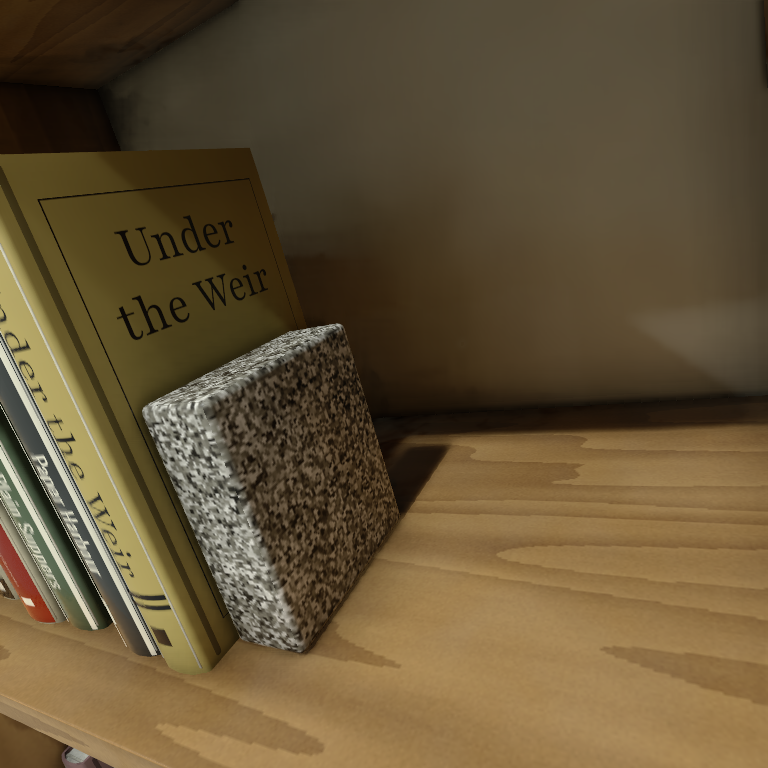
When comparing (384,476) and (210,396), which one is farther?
(384,476)

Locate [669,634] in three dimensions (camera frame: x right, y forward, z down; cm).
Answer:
(11.1, 20.3, 9.7)

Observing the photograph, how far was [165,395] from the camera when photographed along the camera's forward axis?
9.13 inches

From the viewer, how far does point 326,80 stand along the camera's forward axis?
15.91 inches

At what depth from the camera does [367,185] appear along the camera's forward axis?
0.422m

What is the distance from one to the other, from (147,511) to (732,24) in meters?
0.396

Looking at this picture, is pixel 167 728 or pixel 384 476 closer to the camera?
pixel 167 728

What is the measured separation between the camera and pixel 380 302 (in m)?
0.458

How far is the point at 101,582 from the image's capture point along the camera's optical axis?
26.0 cm

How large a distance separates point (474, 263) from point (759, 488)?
23.7 centimetres

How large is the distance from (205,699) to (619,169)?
0.380m

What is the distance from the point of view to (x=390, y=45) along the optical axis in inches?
14.72

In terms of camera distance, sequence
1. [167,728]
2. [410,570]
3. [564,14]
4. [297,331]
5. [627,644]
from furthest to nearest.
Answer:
[564,14] → [297,331] → [410,570] → [167,728] → [627,644]

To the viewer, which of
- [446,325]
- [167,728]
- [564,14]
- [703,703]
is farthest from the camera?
[446,325]

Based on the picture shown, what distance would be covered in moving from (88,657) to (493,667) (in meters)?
0.219

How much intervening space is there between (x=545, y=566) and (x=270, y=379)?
0.160 m

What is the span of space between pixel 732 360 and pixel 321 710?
332 mm

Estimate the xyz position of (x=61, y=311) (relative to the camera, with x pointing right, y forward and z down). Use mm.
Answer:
(-125, 203, -28)

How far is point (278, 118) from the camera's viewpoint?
434 millimetres

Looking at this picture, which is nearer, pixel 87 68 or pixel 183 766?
pixel 183 766

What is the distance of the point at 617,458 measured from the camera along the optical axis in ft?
1.079

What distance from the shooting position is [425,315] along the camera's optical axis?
1.456 ft

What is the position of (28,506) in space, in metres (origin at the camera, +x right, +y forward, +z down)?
(-0.189, 0.279, 0.065)
